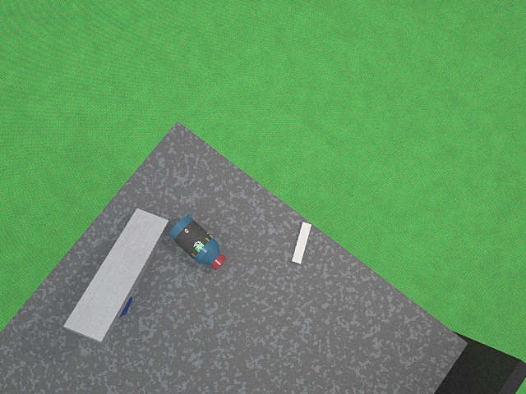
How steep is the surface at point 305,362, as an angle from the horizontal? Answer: about 0°
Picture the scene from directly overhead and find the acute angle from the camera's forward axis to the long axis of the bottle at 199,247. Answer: about 48°
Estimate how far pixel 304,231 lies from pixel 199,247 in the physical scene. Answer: about 7.9 in
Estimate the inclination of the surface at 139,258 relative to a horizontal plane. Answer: about 25°
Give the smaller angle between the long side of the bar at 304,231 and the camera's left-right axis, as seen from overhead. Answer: about 74°
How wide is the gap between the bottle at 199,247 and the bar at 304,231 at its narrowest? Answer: about 4.9 in
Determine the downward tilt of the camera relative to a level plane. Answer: about 82°
